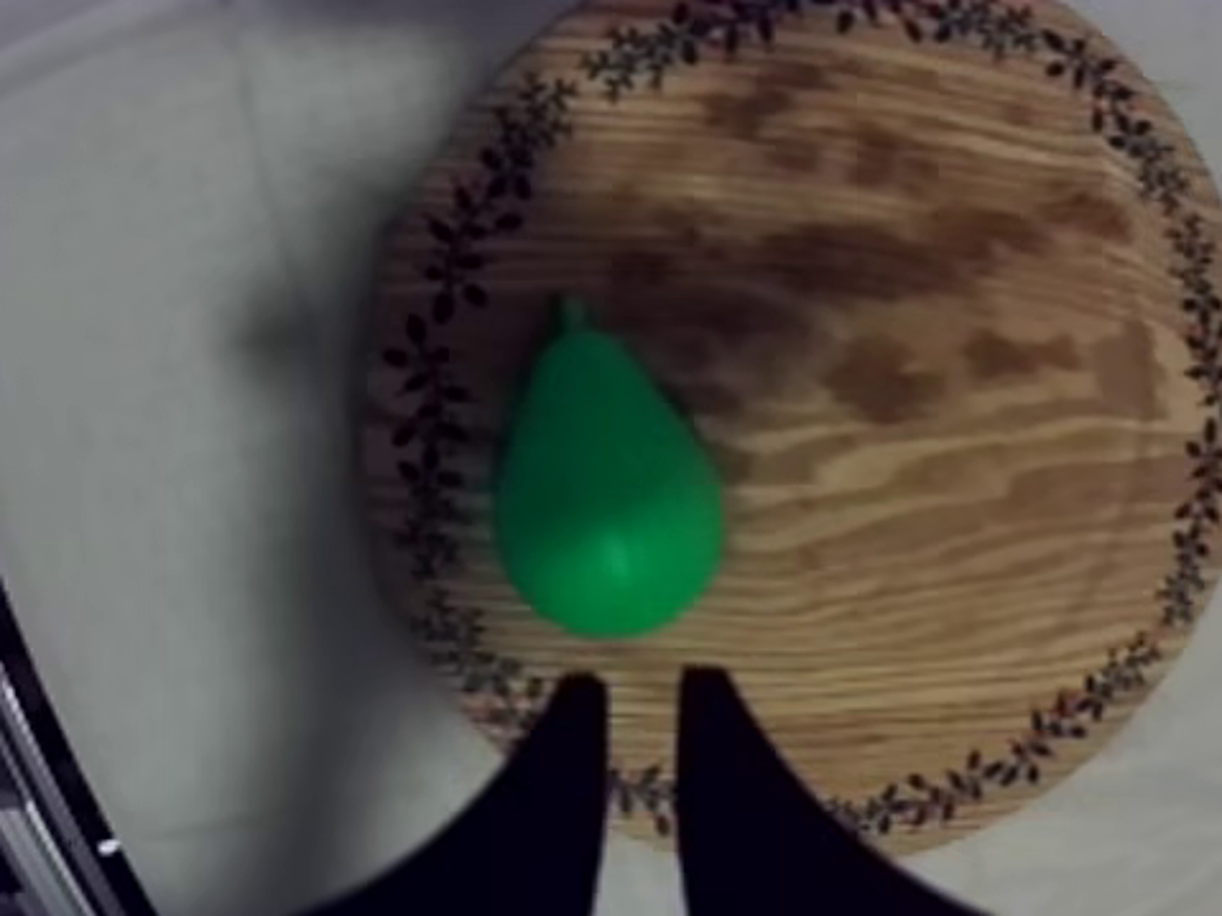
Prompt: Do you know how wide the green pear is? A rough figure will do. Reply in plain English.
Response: I'd put it at 6cm.

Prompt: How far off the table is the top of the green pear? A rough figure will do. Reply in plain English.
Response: It reaches 6cm.

